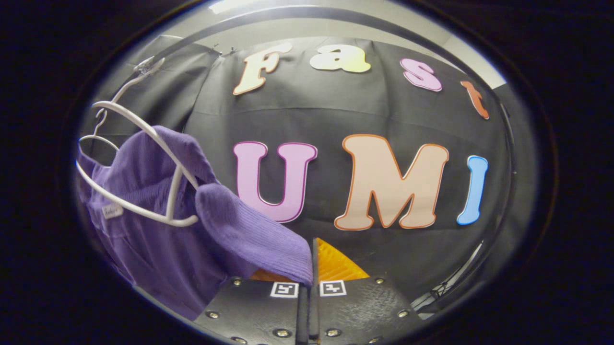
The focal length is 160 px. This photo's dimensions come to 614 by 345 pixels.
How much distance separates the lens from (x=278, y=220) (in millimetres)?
453

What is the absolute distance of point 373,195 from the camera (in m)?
0.385

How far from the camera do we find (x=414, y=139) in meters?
0.368

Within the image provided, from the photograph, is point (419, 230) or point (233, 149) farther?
point (233, 149)

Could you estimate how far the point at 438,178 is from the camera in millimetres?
341

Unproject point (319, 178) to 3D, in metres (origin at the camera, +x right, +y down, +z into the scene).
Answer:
(0.032, 0.008, 0.432)

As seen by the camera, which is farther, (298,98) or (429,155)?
(298,98)

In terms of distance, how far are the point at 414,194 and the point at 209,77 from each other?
1.144 meters

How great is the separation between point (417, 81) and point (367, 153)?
0.458 m

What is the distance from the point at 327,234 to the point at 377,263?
0.211 metres

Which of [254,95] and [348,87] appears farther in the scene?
[254,95]

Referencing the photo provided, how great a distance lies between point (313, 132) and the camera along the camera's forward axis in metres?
0.436

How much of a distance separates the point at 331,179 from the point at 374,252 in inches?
11.54

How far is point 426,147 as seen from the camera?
13.87 inches

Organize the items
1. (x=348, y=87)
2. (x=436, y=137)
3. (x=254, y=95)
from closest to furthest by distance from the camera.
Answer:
(x=436, y=137) < (x=348, y=87) < (x=254, y=95)

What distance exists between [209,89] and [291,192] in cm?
73.9

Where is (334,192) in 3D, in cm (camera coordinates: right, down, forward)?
(7.4, 5.2, 41.9)

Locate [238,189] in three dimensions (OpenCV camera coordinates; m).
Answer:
(-0.245, 0.053, 0.499)

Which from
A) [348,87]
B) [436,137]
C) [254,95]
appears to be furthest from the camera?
[254,95]

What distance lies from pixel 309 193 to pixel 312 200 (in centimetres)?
2.5

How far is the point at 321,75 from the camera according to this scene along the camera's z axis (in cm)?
45.6

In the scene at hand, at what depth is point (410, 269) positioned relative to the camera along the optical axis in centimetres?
35.0

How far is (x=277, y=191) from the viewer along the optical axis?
0.471 meters
